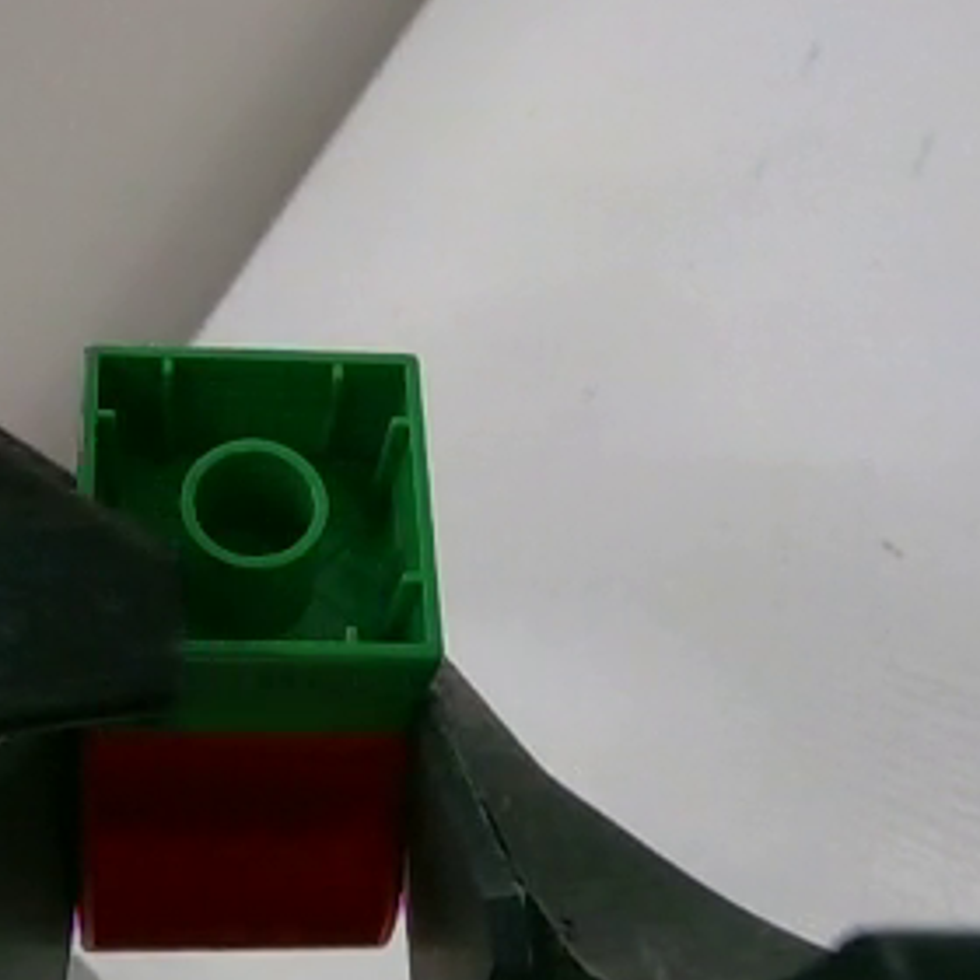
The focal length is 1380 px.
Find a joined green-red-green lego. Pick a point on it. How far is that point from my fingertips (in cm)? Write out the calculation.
Where the fingertips would meet: pixel (243, 688), depth: about 14.9 cm
Joined green-red-green lego: pixel (278, 467), depth: about 12.6 cm
Ahead = object depth - fingertip depth = 12.6 - 14.9 = -2.3 cm
Right of the fingertips: about 0.4 cm
Down from the fingertips: about -2.3 cm
Straight-line distance = sqrt(ahead^2 + right^2 + down^2) = sqrt((-2.3)^2 + 0.4^2 + (-2.3)^2) = 3.3 cm
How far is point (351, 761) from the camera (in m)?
0.128
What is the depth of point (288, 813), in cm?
13.1
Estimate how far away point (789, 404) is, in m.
0.431
